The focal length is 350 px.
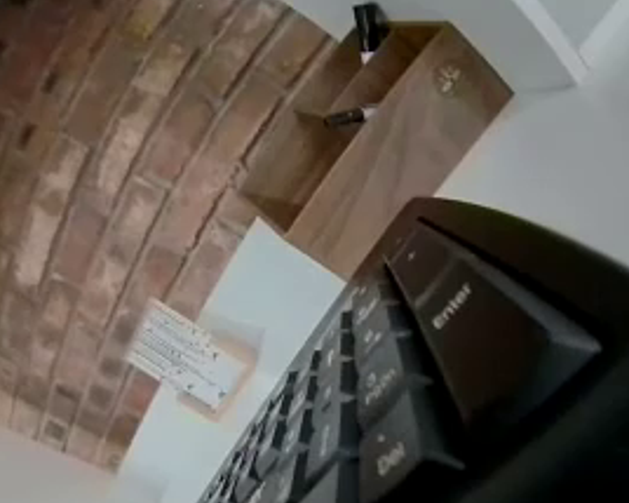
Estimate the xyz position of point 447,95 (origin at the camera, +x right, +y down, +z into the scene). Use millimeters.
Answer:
(89, -111, 247)

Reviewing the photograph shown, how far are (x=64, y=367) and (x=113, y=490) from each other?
216 mm

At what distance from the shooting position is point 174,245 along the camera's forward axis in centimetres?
47.3

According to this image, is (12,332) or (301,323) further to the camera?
(12,332)

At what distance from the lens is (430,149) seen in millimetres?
254

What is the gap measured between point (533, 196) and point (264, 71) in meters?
0.367

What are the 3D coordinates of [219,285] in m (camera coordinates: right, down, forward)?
(-0.114, 0.037, 0.422)

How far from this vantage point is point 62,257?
44.5 cm

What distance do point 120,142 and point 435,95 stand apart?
1.219ft

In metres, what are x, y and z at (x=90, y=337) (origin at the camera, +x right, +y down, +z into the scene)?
(-0.340, 0.110, 0.475)

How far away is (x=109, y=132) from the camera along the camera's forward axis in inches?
16.89

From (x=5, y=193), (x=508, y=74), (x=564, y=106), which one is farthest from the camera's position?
(x=5, y=193)

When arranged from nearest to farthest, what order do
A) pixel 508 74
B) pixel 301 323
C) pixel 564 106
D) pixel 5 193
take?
pixel 564 106 < pixel 508 74 < pixel 301 323 < pixel 5 193

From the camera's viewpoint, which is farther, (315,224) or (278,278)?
(278,278)

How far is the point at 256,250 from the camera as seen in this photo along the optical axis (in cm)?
41.9

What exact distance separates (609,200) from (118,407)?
652mm

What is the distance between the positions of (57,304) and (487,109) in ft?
1.839

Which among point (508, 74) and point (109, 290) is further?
point (109, 290)

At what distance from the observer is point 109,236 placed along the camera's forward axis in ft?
1.488

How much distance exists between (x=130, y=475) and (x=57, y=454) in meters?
0.128

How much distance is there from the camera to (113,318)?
1.563 feet

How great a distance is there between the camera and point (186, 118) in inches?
17.46

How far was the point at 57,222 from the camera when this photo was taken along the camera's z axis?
1.430ft
